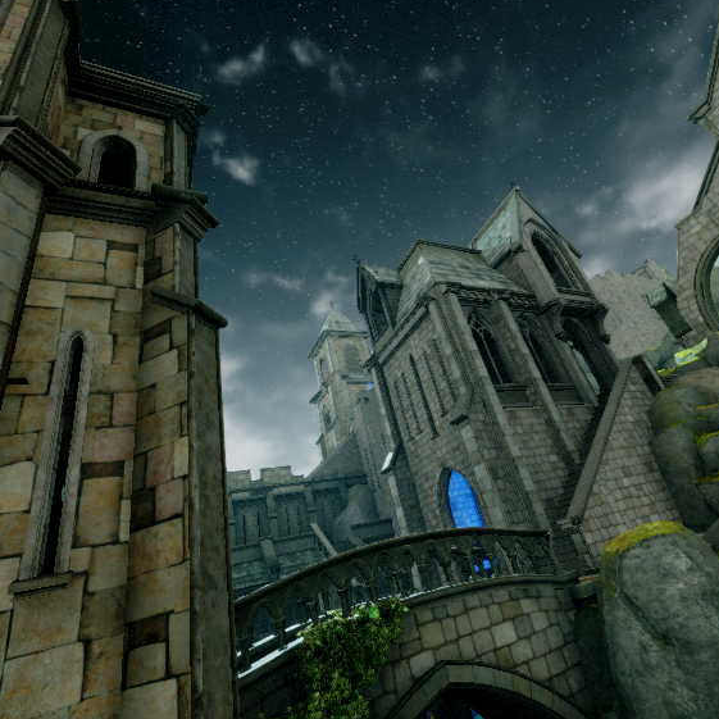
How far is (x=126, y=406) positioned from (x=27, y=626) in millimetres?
2389

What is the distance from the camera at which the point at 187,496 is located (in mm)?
4677

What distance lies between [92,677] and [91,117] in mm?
11239

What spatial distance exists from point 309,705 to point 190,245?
780 cm

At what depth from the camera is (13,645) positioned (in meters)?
3.99

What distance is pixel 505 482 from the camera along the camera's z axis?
15.2 metres

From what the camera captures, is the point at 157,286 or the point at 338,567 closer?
the point at 157,286

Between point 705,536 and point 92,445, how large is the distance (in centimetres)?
1372

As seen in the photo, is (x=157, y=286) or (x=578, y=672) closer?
(x=157, y=286)

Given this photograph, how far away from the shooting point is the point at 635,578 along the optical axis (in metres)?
9.05

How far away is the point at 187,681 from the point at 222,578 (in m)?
0.90

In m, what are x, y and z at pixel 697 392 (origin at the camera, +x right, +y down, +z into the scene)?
(13.67, 1.32, 16.25)

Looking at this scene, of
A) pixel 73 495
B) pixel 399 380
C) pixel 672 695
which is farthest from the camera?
pixel 399 380

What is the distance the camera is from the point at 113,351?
5.76m

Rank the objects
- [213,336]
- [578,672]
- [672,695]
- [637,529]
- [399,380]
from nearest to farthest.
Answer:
[213,336]
[672,695]
[578,672]
[637,529]
[399,380]

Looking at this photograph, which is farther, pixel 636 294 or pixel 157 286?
pixel 636 294

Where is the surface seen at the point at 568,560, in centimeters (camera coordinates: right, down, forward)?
(639, 612, 1250)

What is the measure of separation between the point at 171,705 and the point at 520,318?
21.5 metres

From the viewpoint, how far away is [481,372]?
17081 millimetres

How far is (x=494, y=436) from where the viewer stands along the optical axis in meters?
16.0

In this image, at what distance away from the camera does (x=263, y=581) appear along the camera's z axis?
76.4ft

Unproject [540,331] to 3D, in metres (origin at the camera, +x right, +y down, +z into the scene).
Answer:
(9.71, -1.55, 21.71)

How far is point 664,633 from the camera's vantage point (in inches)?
334
